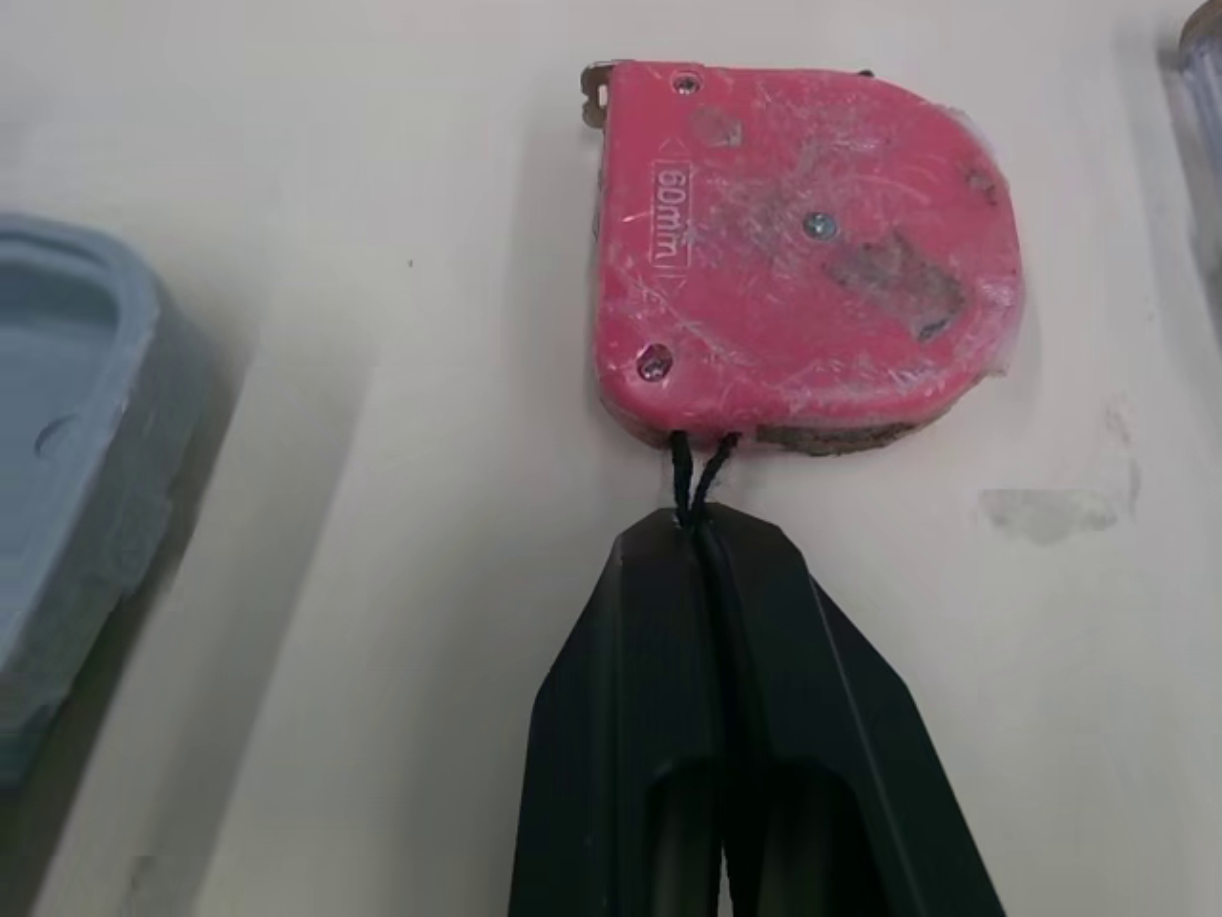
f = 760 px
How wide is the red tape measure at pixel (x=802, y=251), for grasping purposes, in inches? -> ~2.4 inches
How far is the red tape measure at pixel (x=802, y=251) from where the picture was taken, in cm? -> ~10.6 centimetres
